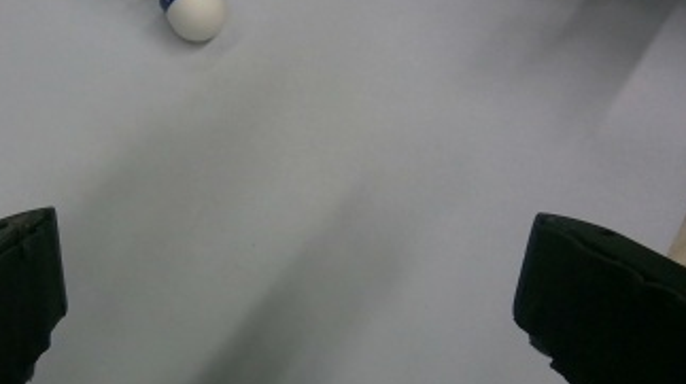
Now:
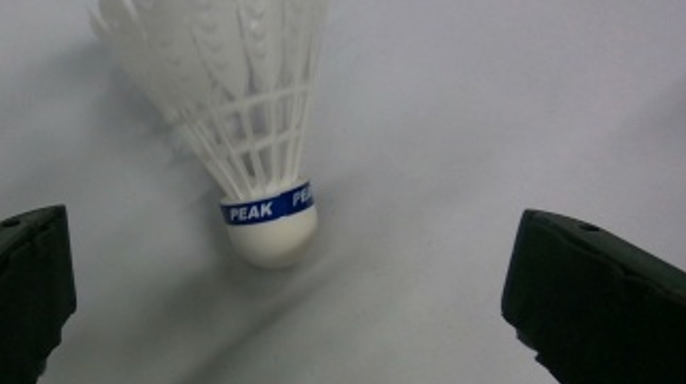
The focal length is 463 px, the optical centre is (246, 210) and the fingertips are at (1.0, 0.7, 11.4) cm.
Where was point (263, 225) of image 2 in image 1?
out of view
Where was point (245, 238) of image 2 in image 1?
[176, 15]
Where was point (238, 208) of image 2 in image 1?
out of view
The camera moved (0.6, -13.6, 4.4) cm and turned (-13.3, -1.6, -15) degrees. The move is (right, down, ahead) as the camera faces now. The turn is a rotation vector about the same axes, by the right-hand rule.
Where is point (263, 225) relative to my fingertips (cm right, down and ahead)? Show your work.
Same point in image 1: out of view, so can't triangulate
Depth ≈ 11.8 cm
Right of the camera = (x − centre x) × depth ÷ focal length = (263 − 246) × 11.8 ÷ 463 = 0.4 cm
Down from the camera = (y − centre y) × depth ÷ focal length = (225 − 210) × 11.8 ÷ 463 = 0.4 cm
From the fingertips = (right, down, depth) − fingertips = (0.4, 0.4, 11.8) − (1.0, 0.7, 11.4) = (-0.6, -0.3, 0.4) cm
Is that point where the fingertips would close? maybe
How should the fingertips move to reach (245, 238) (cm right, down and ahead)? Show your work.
Same point in image 1: (176, 15)
Lens distortion: small
Without the rotation = (176, 15) rotated by (13.3, 1.6, 15) degrees = (256, -138)
Parallax in y = -138 − 238 = -376 px
Pixels from centre = -138 − 210 = -348 px
Depth = (focal length × move down − pixels from centre × move ahead) ÷ parallax = (463 × (-13.6) − (-348) × 4.4) ÷ (-376) = (-6296.8 − (-1531.2)) ÷ (-376) = -4765.6 ÷ (-376) = 12.7 cm
Right of the camera = (x − centre x) × depth ÷ focal length = (245 − 246) × 12.7 ÷ 463 = 0.0 cm
Down from the camera = (y − centre y) × depth ÷ focal length = (238 − 210) × 12.7 ÷ 463 = 0.8 cm
From the fingertips = (right, down, depth) − fingertips = (0.0, 0.8, 12.7) − (1.0, 0.7, 11.4) = (-1.0, 0.1, 1.3) cm
Is that point where the fingertips would close? maybe
